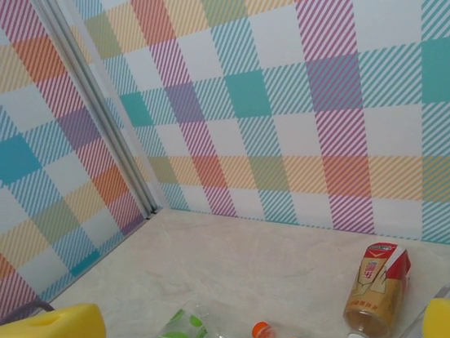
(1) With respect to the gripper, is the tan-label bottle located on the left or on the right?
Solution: right
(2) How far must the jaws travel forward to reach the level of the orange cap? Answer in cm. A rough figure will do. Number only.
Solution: 28
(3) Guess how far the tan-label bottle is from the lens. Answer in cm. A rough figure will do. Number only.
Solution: 43
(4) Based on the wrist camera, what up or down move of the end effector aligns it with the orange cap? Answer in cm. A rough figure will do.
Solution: down 32
